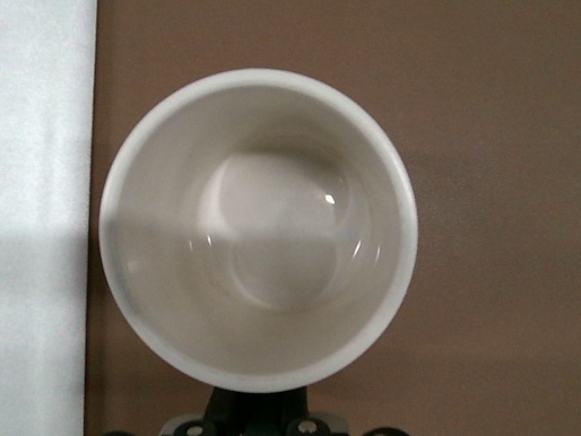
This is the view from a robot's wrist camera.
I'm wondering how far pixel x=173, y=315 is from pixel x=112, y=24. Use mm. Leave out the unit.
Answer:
161
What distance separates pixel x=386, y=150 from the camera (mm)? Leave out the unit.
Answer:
132
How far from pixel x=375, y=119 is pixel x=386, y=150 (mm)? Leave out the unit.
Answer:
94
